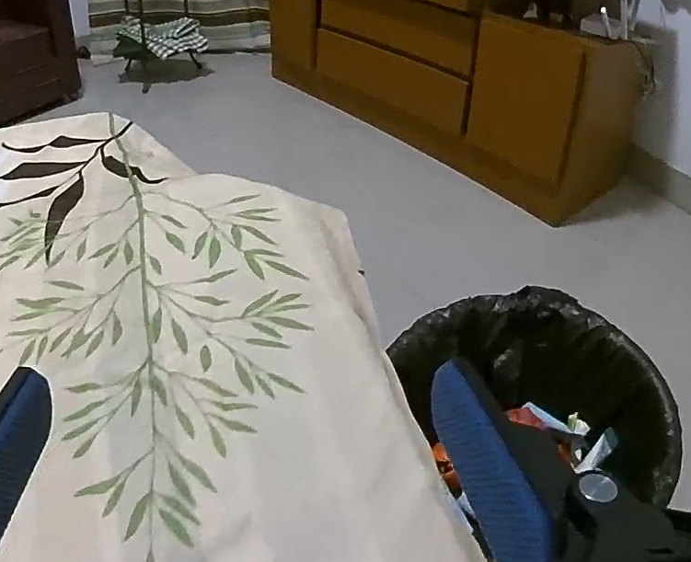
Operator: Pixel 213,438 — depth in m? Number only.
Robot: 0.222
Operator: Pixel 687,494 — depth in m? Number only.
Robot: 0.831
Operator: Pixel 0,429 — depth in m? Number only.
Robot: 0.084
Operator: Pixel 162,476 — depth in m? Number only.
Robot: 0.206
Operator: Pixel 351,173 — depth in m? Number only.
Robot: 1.619
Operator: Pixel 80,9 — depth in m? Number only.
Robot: 2.249
